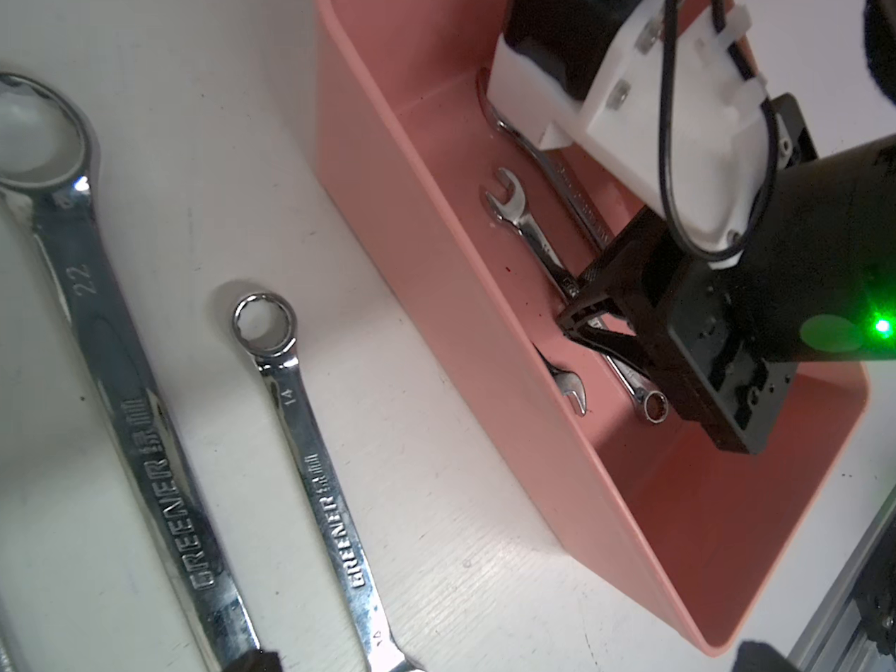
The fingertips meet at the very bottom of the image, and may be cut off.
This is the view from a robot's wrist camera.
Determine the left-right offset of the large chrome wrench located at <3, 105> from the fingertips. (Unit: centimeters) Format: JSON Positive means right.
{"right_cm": -15.0}
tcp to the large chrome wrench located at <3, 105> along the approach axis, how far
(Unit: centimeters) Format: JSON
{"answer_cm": 9.9}
